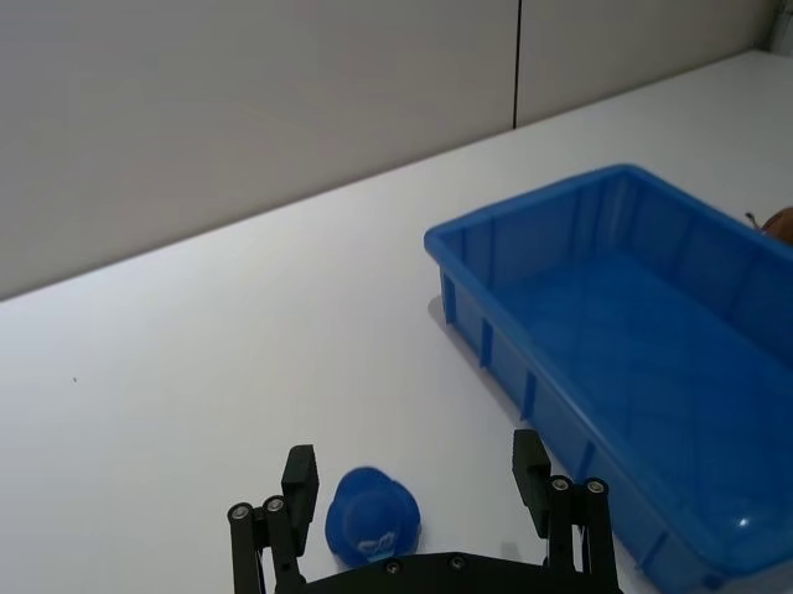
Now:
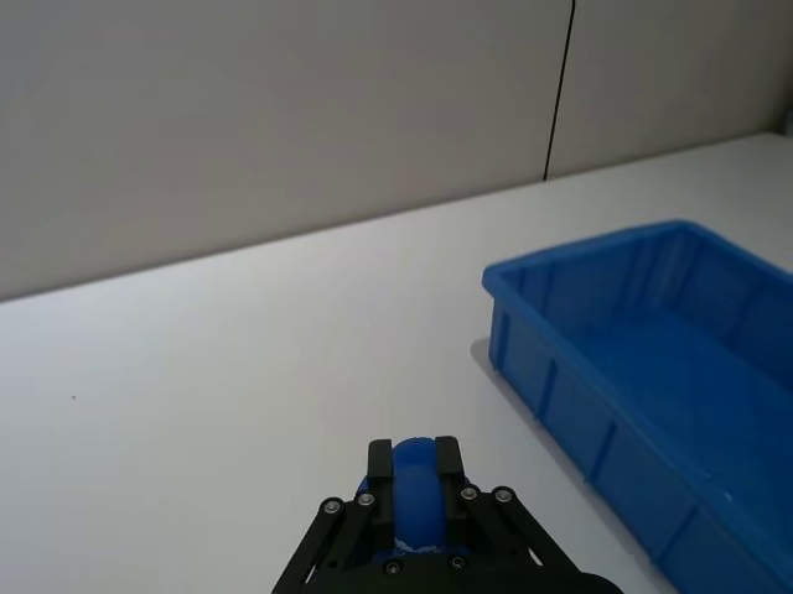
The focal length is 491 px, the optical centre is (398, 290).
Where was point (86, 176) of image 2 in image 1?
[60, 178]
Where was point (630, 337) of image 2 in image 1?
[579, 282]
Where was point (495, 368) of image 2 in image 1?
[448, 322]
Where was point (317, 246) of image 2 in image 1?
[289, 220]
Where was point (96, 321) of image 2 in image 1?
[89, 311]
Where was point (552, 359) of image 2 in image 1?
[482, 314]
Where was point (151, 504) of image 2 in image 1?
[144, 467]
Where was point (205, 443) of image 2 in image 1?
[188, 412]
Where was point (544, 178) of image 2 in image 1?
[514, 126]
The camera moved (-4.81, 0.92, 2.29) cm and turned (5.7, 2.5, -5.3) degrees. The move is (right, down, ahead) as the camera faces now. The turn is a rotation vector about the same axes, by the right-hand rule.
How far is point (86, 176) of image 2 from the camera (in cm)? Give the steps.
Same point in image 1: (60, 178)
Lens distortion: small
With the camera's turn undone = (60, 178) rotated by (-5.7, -2.5, 5.3) degrees = (45, 194)
Parallax in x = 45 - 86 = -41 px
Pixels from centre = 45 - 398 = -353 px
Depth = (focal length · move right - pixels from centre · move ahead) / parallax = (491 · (-4.81) - (-353) · 2.29) / (-41) = (-2361.71 - (-808.37)) / (-41) = -1553.34 / (-41) = 37.9 cm
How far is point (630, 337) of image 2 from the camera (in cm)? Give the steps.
Same point in image 1: (579, 282)
Lens distortion: small
With the camera's turn undone = (579, 282) rotated by (-5.7, -2.5, 5.3) degrees = (554, 346)
Parallax in x = 554 - 630 = -76 px
Pixels from centre = 554 - 398 = 156 px
Depth = (focal length · move right - pixels from centre · move ahead) / parallax = (491 · (-4.81) - 156 · 2.29) / (-76) = (-2361.71 - 357.24) / (-76) = -2718.95 / (-76) = 35.8 cm
